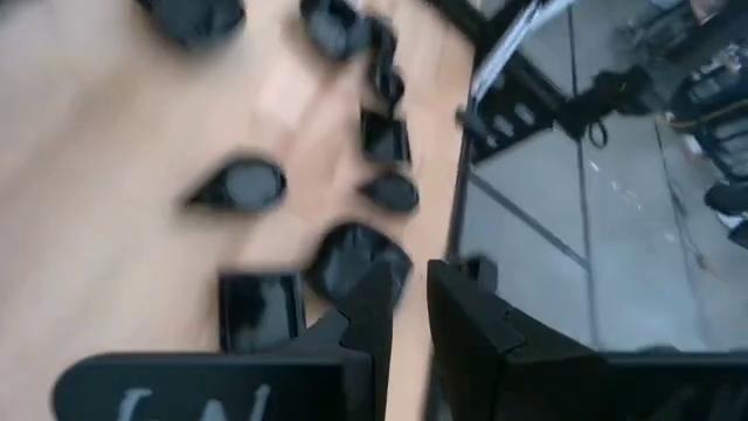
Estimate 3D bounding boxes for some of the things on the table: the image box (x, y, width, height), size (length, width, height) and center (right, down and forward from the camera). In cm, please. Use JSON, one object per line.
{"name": "black plastic part", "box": [187, 157, 99, 56], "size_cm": [7.2, 4.5, 1.9], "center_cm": [-10.5, -1.9, 29.3]}
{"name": "black plastic part", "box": [360, 110, 51, 54], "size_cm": [5.6, 5.4, 1.5], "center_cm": [1.1, -7.5, 40.8]}

